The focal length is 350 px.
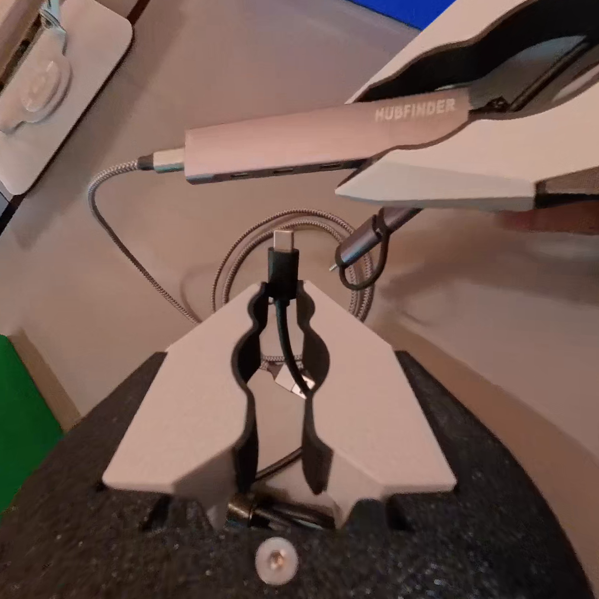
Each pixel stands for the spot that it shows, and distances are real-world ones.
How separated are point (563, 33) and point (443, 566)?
0.459 ft

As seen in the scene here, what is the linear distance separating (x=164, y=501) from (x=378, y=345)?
0.07m

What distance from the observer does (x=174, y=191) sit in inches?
11.88

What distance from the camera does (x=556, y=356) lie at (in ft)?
0.60

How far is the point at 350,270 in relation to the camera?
0.23 metres

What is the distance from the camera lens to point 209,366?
8.9cm

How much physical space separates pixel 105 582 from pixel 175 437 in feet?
0.09

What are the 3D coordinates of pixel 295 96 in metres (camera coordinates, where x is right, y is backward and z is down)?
(-0.005, -0.281, -0.155)

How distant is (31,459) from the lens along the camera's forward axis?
9.12 inches

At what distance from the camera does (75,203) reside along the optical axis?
1.132 ft

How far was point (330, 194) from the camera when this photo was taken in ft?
0.82

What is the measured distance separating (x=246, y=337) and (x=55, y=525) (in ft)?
0.20

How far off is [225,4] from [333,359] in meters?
0.38

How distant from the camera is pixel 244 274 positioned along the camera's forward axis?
0.845 feet

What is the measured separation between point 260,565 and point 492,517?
40mm

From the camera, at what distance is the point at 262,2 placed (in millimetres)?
319

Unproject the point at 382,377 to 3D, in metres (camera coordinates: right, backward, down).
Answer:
(0.020, -0.088, 0.020)

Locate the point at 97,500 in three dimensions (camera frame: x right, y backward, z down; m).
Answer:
(-0.036, -0.057, 0.036)
